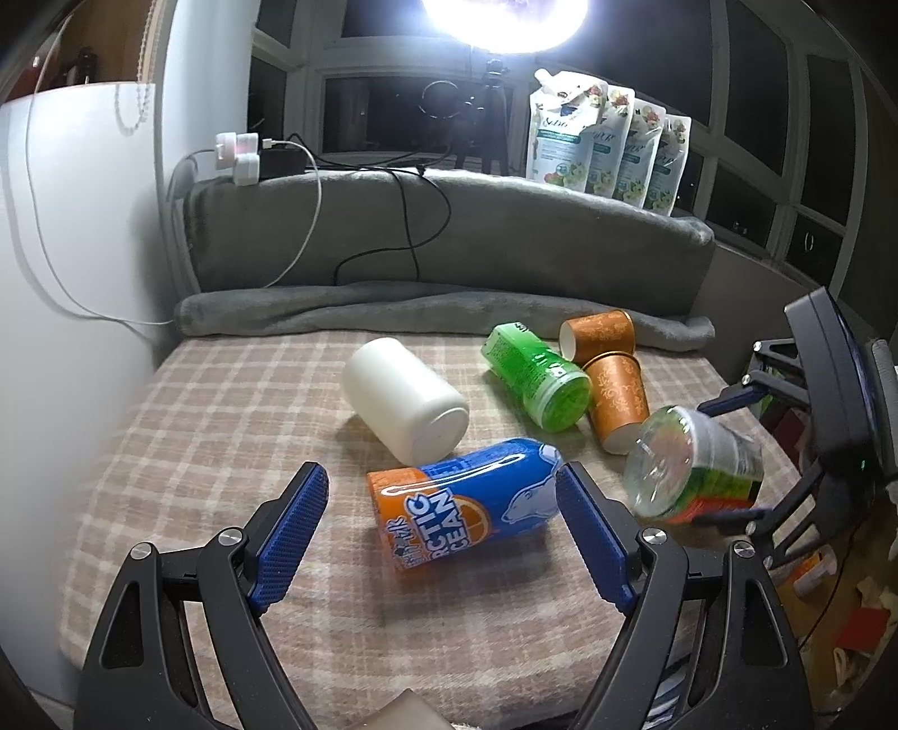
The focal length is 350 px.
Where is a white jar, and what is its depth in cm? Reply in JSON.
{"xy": [404, 402], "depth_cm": 24.8}
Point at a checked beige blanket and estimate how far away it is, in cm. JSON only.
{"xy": [236, 426], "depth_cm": 28.7}
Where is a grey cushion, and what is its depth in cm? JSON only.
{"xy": [449, 236], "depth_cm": 42.0}
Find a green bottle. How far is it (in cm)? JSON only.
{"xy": [535, 382], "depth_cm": 30.4}
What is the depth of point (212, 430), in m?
0.278
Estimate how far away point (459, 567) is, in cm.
20.8
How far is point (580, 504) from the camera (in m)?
0.091
